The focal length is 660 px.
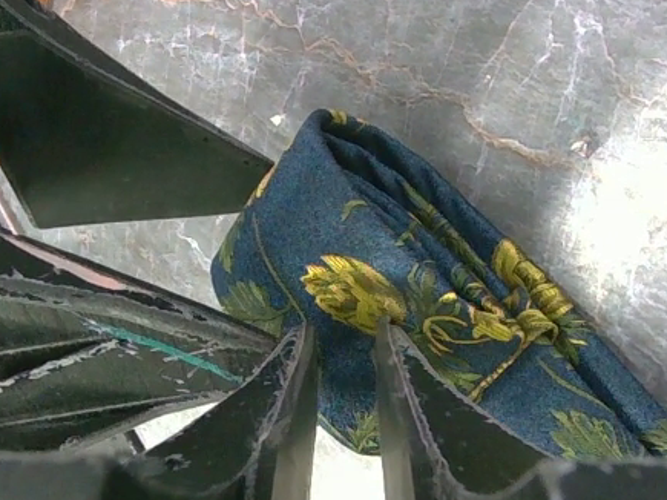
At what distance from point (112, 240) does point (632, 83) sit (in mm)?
231

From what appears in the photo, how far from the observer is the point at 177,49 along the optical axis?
26.3cm

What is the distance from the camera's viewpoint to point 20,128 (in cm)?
18.0

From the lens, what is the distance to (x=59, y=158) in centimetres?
18.6

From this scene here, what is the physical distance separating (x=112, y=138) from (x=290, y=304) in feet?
0.240

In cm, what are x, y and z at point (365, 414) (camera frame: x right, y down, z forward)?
(0.8, 3.9, 15.6)

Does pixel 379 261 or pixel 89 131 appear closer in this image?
pixel 379 261

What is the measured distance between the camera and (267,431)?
8.7 cm

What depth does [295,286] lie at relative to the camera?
5.90 inches

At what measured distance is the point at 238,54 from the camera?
238 mm

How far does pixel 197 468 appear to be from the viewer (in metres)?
0.072

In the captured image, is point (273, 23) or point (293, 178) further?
point (273, 23)

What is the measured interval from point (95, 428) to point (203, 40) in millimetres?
160

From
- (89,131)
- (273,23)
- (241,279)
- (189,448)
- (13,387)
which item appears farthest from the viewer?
(273,23)

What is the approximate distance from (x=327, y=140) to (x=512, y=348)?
0.064m

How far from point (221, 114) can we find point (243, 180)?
61 mm

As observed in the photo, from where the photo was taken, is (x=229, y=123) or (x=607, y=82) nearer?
(x=607, y=82)

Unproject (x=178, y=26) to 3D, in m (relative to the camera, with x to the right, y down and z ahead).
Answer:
(-0.060, -0.087, 0.261)

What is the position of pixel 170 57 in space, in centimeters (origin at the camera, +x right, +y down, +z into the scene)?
(-6.4, -7.6, 26.6)

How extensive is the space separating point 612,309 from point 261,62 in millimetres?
142

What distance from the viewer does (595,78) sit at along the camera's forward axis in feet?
0.494

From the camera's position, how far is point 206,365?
0.138 m

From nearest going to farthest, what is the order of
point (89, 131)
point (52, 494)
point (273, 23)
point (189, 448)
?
point (52, 494), point (189, 448), point (89, 131), point (273, 23)
